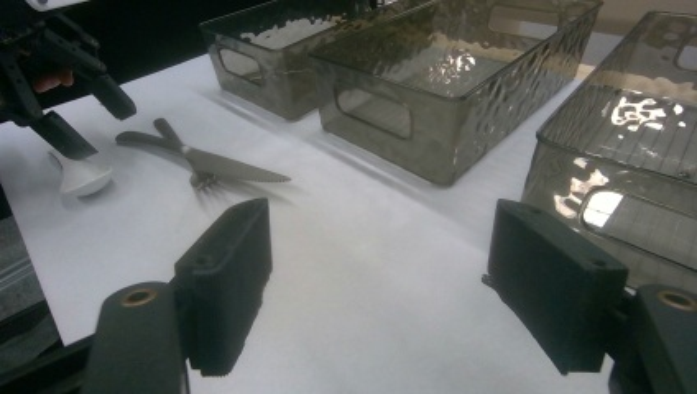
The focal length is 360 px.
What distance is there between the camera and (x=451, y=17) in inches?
17.22

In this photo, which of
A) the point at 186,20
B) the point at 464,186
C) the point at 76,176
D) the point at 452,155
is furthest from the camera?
the point at 186,20

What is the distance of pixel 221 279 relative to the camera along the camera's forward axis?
63 mm

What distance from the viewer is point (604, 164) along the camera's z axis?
0.172m

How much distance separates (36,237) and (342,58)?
297 millimetres

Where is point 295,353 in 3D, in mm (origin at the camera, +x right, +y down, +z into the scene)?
(-29, 85, 193)

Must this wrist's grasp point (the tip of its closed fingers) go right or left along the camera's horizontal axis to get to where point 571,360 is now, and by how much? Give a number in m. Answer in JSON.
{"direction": "right", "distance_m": 0.037}

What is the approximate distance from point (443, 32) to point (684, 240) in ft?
1.092

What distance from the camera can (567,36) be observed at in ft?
1.070

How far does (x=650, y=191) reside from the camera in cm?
16.5

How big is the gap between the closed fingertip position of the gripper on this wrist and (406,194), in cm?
17.2

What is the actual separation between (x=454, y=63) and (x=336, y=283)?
34.7cm

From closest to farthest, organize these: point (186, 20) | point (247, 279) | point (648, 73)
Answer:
point (247, 279) < point (648, 73) < point (186, 20)

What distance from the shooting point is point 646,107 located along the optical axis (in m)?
0.341

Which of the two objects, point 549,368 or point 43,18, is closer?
point 549,368

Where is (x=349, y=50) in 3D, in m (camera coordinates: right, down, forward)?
(0.001, -0.142, 0.343)

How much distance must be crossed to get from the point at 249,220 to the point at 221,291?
0.021m

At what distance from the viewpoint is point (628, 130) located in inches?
12.50

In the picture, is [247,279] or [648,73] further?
[648,73]

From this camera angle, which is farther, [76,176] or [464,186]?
[76,176]

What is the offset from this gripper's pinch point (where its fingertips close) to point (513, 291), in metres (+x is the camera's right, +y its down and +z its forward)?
(0.034, 0.018, -0.021)

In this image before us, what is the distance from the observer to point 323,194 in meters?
0.288

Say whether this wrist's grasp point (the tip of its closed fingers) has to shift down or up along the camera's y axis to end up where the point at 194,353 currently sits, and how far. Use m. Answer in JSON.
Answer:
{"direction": "down", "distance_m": 0.023}

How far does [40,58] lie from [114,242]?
16.6 cm

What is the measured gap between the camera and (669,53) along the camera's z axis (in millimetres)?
330

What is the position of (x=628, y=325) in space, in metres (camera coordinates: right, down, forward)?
(0.052, 0.024, 0.065)

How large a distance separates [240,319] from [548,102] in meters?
0.389
